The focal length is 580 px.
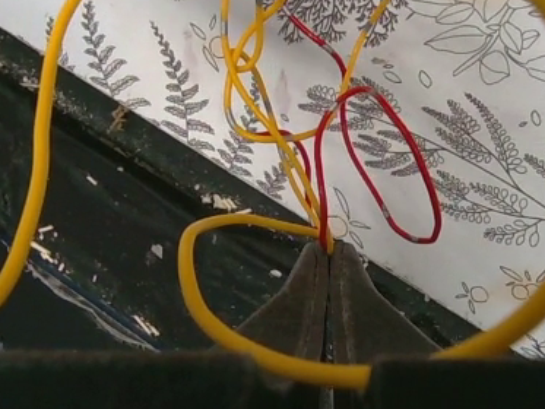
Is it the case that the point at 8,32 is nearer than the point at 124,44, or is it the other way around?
the point at 124,44

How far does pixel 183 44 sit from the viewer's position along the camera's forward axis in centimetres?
20.3

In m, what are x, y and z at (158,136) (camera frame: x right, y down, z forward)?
(-0.046, -0.028, 0.240)

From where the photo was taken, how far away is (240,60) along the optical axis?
194 mm

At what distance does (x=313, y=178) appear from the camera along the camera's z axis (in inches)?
7.63

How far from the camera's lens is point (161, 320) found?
0.25 meters

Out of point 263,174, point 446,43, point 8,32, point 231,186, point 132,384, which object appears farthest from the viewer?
point 8,32

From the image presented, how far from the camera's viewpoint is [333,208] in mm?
194

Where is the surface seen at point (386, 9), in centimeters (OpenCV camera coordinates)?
(3.5, -5.9, 16.9)

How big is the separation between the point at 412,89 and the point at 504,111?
28 mm

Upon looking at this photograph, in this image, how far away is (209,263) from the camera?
0.749ft

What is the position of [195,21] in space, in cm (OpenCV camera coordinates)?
(-2.6, -6.3, 19.9)

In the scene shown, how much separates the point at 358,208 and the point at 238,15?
0.08 m

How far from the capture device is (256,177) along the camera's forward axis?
204 millimetres

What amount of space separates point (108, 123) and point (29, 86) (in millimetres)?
42

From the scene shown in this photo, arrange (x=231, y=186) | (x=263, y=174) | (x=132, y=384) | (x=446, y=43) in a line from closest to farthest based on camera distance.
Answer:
(x=132, y=384) → (x=446, y=43) → (x=263, y=174) → (x=231, y=186)

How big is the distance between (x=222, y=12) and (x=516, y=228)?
118mm

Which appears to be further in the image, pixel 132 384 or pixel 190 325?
pixel 190 325

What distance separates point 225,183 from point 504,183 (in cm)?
10.8

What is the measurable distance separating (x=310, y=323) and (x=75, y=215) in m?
0.19

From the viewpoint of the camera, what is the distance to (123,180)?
238 millimetres

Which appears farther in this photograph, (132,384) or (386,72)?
(386,72)

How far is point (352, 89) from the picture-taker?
180 mm
